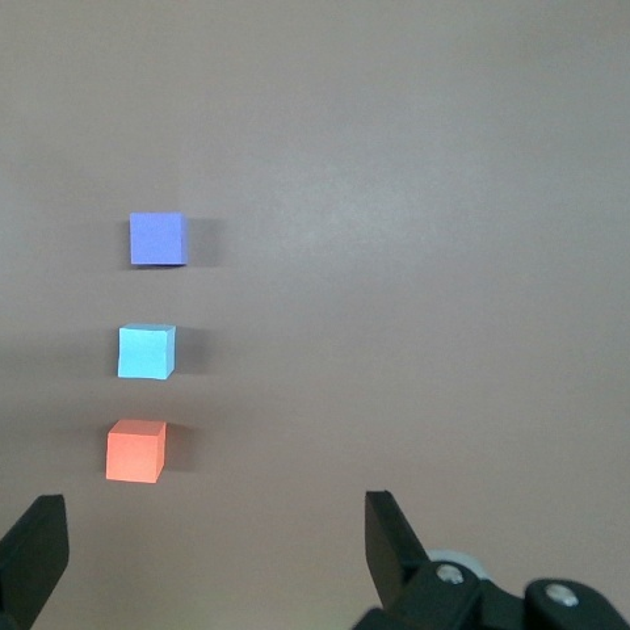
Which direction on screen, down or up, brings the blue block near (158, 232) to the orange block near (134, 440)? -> down
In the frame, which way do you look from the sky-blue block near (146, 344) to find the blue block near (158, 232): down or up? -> up
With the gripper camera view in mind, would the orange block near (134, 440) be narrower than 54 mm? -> no
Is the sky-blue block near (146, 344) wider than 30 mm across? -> yes
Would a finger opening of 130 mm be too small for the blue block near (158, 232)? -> no
